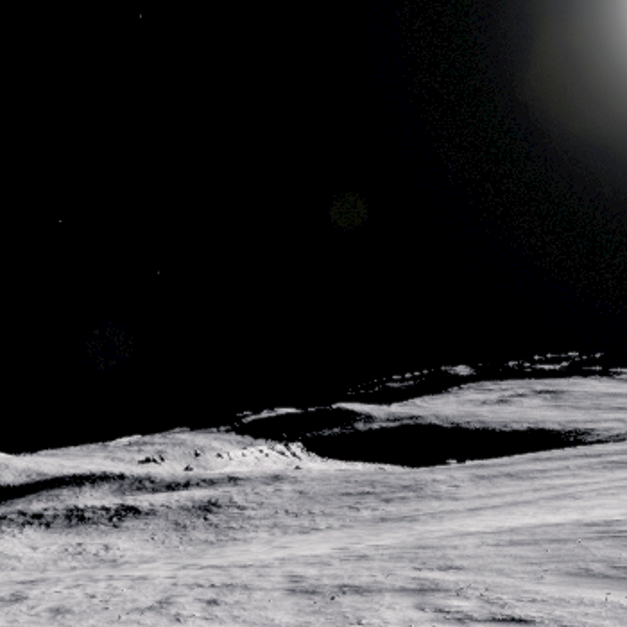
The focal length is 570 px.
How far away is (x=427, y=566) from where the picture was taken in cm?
1123

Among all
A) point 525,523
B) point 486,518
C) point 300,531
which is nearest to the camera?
point 525,523

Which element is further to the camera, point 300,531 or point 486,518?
point 300,531

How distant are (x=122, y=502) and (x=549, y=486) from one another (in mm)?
42914

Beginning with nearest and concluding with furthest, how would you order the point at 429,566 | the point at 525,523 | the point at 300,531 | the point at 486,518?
the point at 429,566 < the point at 525,523 < the point at 486,518 < the point at 300,531

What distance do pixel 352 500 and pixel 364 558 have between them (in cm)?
4113

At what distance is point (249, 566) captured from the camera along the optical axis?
47.2 feet

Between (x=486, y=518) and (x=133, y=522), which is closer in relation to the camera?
(x=486, y=518)

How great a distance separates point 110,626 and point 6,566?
30970 millimetres

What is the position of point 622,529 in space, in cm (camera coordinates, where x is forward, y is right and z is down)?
(1388, 655, 466)

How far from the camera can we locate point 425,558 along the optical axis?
40.5ft

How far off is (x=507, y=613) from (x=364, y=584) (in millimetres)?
3006

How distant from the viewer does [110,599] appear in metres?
10.3

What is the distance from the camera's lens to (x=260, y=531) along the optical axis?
4135cm

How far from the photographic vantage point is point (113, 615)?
8.60 m

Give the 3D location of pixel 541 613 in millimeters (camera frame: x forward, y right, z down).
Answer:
(7169, 2491, 3376)

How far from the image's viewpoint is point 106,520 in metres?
55.3

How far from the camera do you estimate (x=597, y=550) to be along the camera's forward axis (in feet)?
37.0

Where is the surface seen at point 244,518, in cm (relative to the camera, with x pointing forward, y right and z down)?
(4899, -627, 1707)

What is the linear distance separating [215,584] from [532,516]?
1337 cm

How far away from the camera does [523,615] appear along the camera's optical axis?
7.12m

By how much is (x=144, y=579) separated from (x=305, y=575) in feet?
14.5
